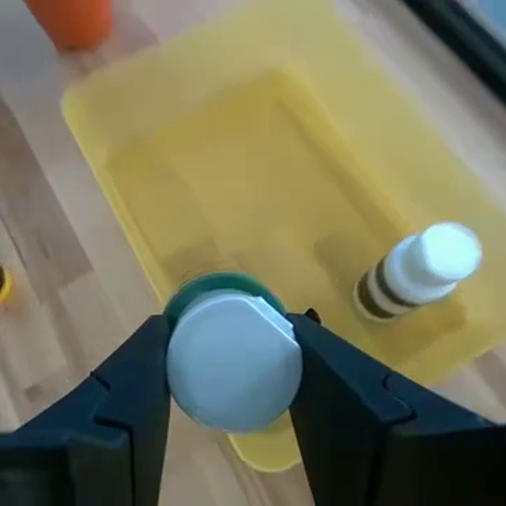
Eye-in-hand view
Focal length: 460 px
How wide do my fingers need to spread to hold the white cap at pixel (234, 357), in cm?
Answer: 2.6cm
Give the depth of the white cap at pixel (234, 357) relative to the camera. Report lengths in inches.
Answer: 3.5in
